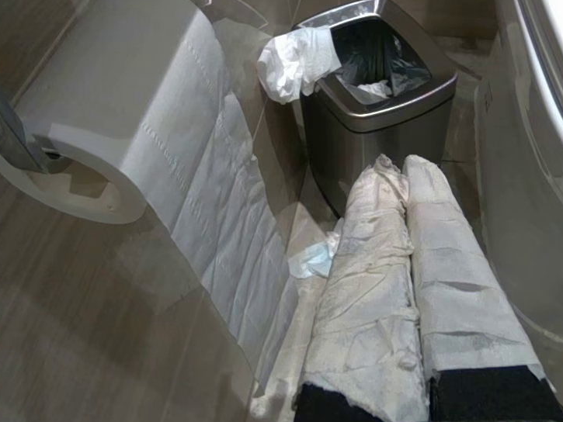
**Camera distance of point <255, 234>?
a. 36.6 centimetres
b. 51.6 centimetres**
a

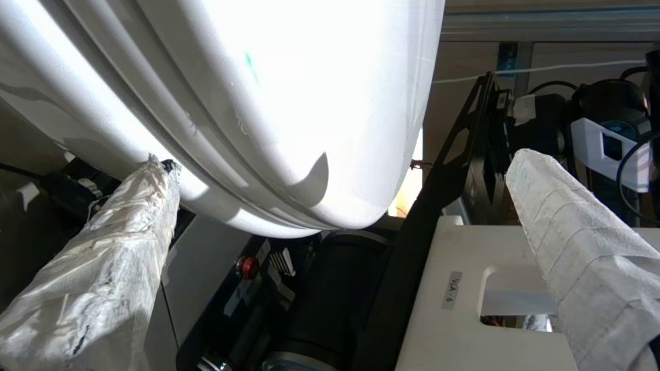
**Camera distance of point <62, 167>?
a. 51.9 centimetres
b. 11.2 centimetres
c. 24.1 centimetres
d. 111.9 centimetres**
a

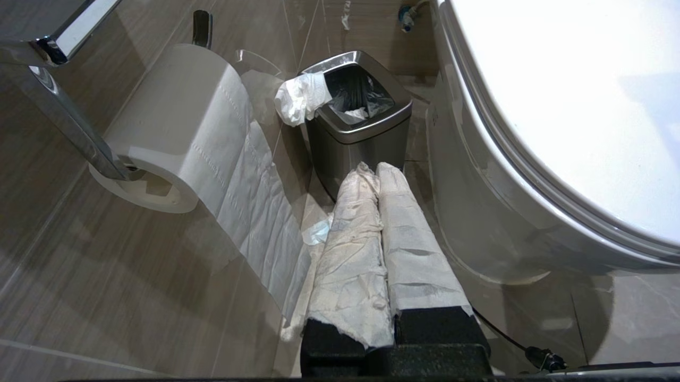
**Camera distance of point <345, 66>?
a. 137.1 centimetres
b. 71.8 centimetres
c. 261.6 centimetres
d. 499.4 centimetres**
b

